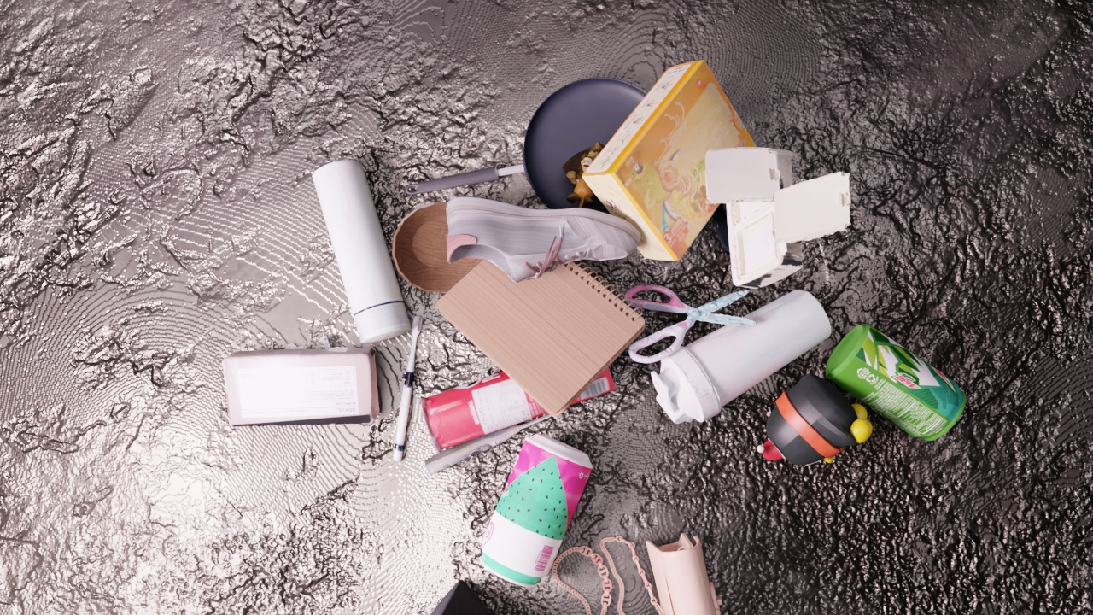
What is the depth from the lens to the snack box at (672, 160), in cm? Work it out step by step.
Opposite edges: (712, 73), (607, 211)
True size across the view ≈ 21.0 cm
Size in pixels = √((712 - 607)² + (211 - 73)²) = 173 px
Focal length ≈ 780 px
Distance from the camera = focal length · true size / size in pixels = 780 · 21.0 / 173 = 94.7 cm
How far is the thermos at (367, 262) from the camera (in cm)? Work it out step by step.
Opposite edges: (333, 161), (387, 339)
True size across the view ≈ 23.6 cm
Size in pixels = √((387 - 333)² + (339 - 161)²) = 186 px
Distance from the camera = focal length · true size / size in pixels = 780 · 23.6 / 186 = 99.0 cm
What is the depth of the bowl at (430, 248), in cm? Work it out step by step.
Opposite edges: (408, 215), (452, 287)
True size across the view ≈ 10.7 cm
Size in pixels = √((452 - 408)² + (287 - 215)²) = 84 px
Distance from the camera = focal length · true size / size in pixels = 780 · 10.7 / 84 = 99.4 cm
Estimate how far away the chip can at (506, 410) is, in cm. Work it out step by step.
Opposite edges: (429, 431), (609, 369)
True size across the view ≈ 23.6 cm
Size in pixels = √((609 - 429)² + (431 - 369)²) = 190 px
Distance from the camera = focal length · true size / size in pixels = 780 · 23.6 / 190 = 96.9 cm
